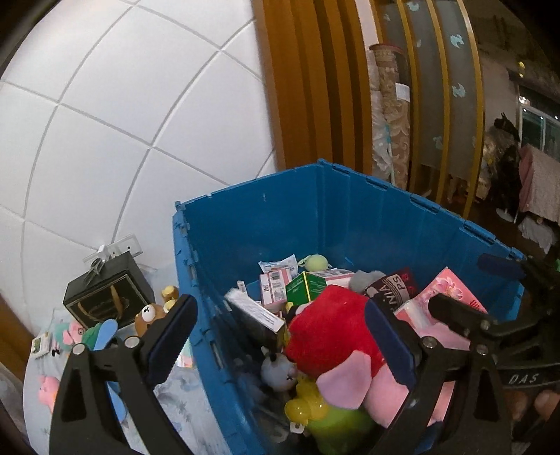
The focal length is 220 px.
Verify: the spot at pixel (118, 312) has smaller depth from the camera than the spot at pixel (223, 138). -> Yes
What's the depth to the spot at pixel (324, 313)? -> From the viewpoint of this photo, the spot at pixel (324, 313) is 0.194 m away.
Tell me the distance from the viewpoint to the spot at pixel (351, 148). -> From the viewpoint of this photo, the spot at pixel (351, 148) is 0.841 m away.
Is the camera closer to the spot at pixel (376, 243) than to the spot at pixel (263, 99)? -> Yes
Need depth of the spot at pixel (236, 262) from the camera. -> Judging by eye, the spot at pixel (236, 262) is 0.581 m from the camera.
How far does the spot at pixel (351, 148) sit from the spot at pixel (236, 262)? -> The direct distance between the spot at pixel (236, 262) and the spot at pixel (351, 148) works out to 0.675 m.
